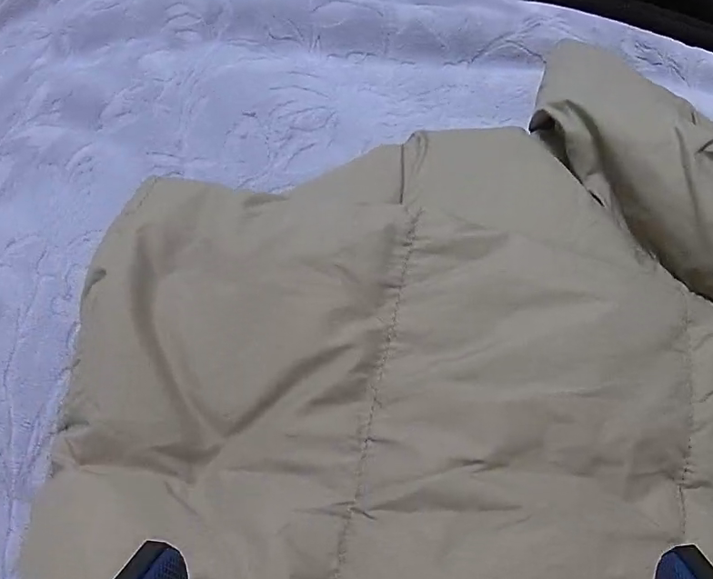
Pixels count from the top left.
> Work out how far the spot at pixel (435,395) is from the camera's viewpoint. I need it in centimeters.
Approximately 15.7 centimeters.
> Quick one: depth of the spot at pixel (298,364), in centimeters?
Roughly 15.9 centimeters.
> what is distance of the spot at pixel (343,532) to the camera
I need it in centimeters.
Depth: 13.8 centimeters.
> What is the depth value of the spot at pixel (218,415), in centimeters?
About 14.9 centimeters.
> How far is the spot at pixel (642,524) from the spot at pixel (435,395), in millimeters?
About 70 millimeters.
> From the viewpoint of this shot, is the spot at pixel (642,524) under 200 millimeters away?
Yes.
